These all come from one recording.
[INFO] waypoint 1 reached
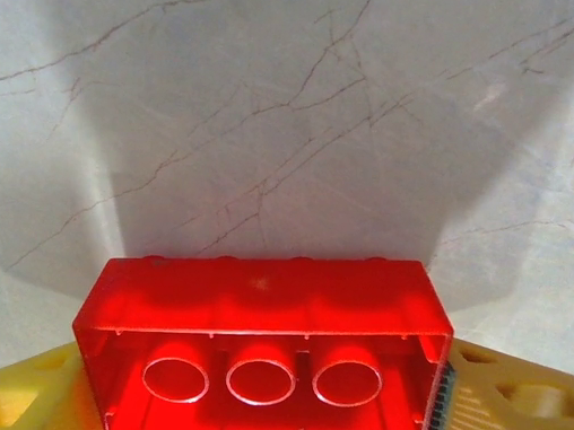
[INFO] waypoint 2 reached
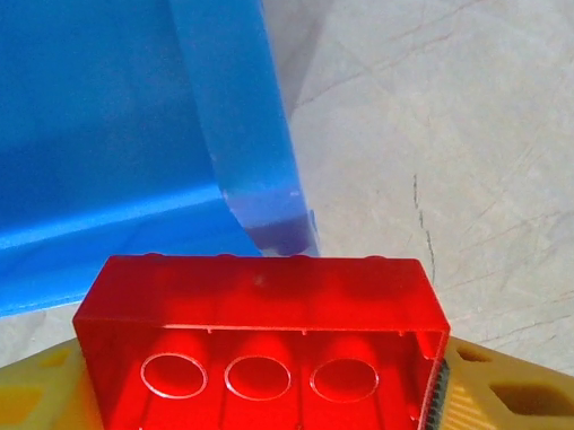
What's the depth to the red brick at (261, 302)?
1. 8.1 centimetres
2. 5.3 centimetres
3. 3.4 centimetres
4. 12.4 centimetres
1.
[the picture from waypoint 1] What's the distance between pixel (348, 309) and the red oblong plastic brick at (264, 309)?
1.5 centimetres.
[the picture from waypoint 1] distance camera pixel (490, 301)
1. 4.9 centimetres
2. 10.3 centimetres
2.
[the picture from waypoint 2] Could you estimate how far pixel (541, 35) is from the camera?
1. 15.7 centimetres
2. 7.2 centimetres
1.
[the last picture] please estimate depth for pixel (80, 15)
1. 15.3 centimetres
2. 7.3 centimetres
1.
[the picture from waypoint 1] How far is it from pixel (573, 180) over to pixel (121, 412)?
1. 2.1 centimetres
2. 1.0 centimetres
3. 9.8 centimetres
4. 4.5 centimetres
3.
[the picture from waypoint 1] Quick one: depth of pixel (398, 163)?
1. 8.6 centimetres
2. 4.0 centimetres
1.
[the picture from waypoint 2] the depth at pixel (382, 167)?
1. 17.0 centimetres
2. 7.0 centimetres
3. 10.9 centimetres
1.
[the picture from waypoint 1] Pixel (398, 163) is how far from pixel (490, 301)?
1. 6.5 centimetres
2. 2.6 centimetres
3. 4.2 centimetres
3.
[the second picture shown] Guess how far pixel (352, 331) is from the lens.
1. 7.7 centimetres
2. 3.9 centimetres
1.
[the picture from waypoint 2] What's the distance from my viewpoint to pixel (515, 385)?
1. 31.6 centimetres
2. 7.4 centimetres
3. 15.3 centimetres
2.
